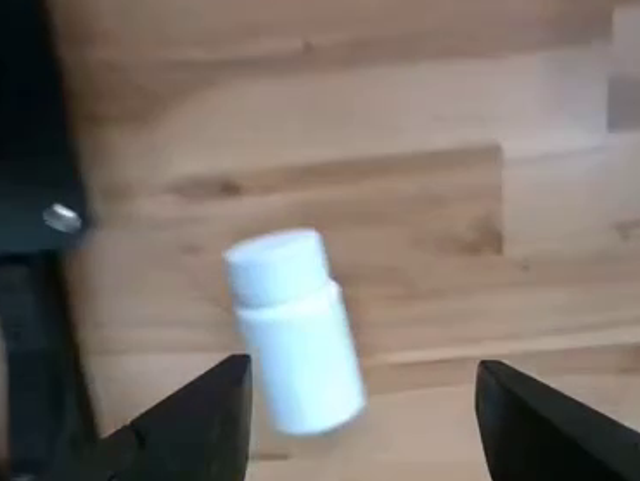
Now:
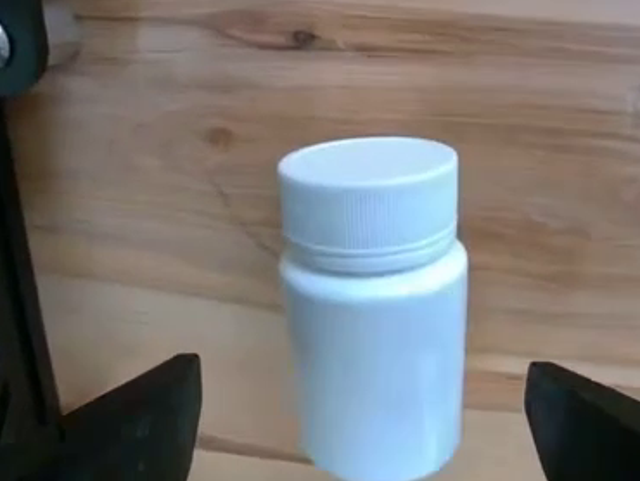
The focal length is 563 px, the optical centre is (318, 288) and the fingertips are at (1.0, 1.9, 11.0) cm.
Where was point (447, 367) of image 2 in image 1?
[342, 351]
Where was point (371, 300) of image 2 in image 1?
[291, 316]
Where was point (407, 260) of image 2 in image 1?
[304, 292]
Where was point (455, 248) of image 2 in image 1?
[330, 283]
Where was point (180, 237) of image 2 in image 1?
[174, 314]
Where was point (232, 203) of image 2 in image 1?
[204, 287]
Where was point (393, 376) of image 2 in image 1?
[312, 358]
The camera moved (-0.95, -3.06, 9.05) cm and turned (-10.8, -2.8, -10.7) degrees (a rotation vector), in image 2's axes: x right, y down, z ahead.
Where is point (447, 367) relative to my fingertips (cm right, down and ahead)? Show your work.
Match in image 1: (342, 351)
Lens distortion: small
Corrected for the turn = (342, 351) rotated by (10.8, 2.8, 10.7) degrees = (367, 251)
Shift in y = 251 - 367 = -116 px
Pixels from centre = 251 - 288 = -37 px
Depth = (focal length · move down - pixels from centre · move ahead) / shift = (563 · (-3.06) - (-37) · 9.05) / (-116) = (-1722.78 - (-334.85)) / (-116) = -1387.93 / (-116) = 12.0 cm
Right of the camera = (x - centre x) · depth / focal length = (447 - 318) · 12.0 / 563 = 2.7 cm
Down from the camera = (y - centre y) · depth / focal length = (367 - 288) · 12.0 / 563 = 1.7 cm
Offset = (right, down, depth) - fingertips = (2.7, 1.7, 12.0) - (1.0, 1.9, 11.0) = (1.7, -0.2, 1.0) cm
Would the fingertips close on that exact spot? maybe
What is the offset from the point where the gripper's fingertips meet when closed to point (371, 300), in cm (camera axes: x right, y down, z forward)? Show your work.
Match in image 1: (291, 316)
Lens distortion: small
Corrected for the turn = (291, 316) rotated by (10.8, 2.8, 10.7) degrees = (324, 207)
Shift in y = 207 - 300 = -93 px
Pixels from centre = 207 - 288 = -81 px
Depth = (focal length · move down - pixels from centre · move ahead) / shift = (563 · (-3.06) - (-81) · 9.05) / (-93) = (-1722.78 - (-733.05)) / (-93) = -989.73 / (-93) = 10.6 cm
Right of the camera = (x - centre x) · depth / focal length = (371 - 318) · 10.6 / 563 = 1.0 cm
Down from the camera = (y - centre y) · depth / focal length = (300 - 288) · 10.6 / 563 = 0.2 cm
Offset = (right, down, depth) - fingertips = (1.0, 0.2, 10.6) - (1.0, 1.9, 11.0) = (0.0, -1.7, -0.4) cm
Would the fingertips close on that exact spot? maybe
